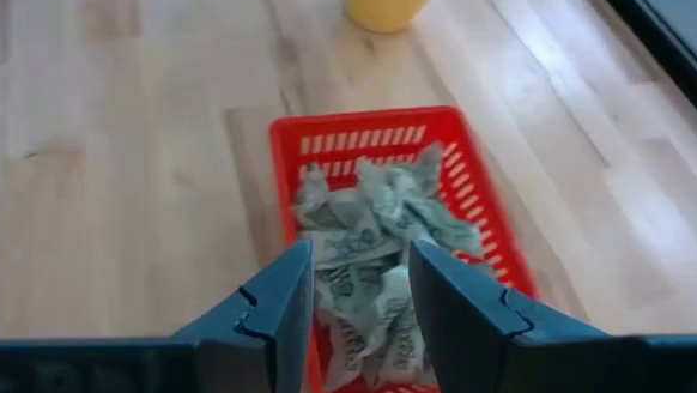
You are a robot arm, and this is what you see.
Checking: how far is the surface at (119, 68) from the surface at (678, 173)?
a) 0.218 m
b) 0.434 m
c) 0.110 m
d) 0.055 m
b
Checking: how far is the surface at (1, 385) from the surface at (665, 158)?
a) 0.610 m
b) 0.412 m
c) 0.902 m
b
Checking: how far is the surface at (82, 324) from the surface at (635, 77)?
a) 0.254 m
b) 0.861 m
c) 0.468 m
c
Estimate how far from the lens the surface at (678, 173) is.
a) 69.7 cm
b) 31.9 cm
b
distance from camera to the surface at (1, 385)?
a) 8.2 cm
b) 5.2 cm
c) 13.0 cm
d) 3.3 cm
d
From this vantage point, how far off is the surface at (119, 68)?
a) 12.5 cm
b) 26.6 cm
b
